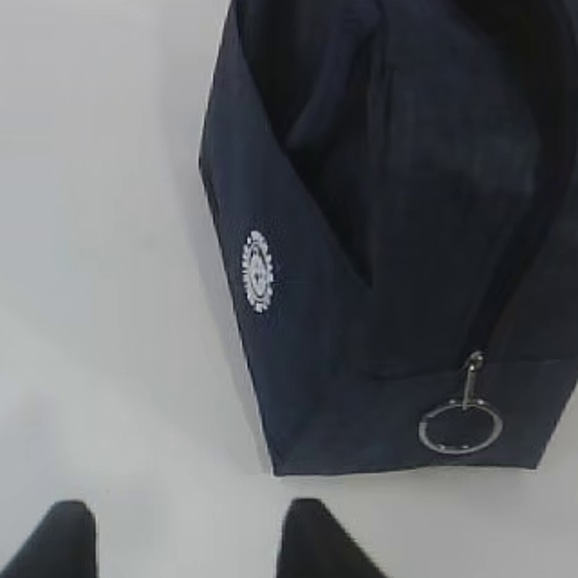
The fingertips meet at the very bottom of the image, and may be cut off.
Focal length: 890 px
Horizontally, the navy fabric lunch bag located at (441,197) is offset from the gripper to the right.
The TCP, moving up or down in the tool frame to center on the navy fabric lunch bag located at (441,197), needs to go 1.5 cm up.
